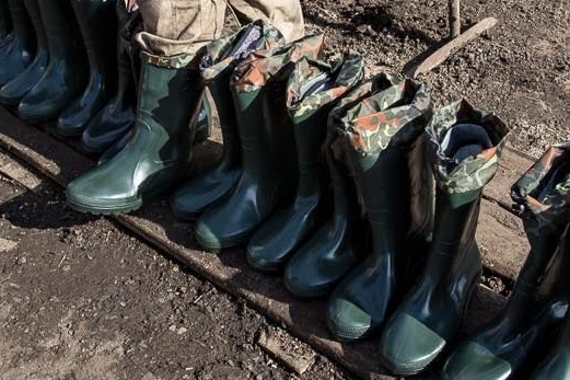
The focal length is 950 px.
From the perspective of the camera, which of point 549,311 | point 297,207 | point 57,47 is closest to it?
point 549,311

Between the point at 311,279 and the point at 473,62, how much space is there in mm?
1385

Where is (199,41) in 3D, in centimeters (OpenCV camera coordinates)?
(-24, -43, 270)

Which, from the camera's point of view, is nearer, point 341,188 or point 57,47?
point 341,188

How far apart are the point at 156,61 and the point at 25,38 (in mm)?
985

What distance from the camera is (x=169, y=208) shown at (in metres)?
2.86

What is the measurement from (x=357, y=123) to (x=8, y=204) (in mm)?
1381

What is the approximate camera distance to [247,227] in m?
2.63

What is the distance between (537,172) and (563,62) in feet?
4.91

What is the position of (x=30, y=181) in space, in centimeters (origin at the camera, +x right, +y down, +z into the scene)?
(-85, -3, 312)

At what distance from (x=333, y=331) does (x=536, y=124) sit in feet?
4.00

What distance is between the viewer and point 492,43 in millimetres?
3589

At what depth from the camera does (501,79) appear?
341 centimetres

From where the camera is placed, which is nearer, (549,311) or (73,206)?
(549,311)

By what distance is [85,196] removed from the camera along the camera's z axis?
8.96 feet

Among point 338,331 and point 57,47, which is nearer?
point 338,331

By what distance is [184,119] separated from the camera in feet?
9.09

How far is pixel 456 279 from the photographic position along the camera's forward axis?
2324 millimetres

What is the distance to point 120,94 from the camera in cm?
305

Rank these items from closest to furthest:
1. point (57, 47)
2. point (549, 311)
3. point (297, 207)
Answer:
point (549, 311) < point (297, 207) < point (57, 47)

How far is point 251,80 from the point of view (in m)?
2.43

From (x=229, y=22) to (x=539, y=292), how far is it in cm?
199

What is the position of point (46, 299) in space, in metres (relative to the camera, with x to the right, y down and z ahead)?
(-0.68, 0.31, 2.67)
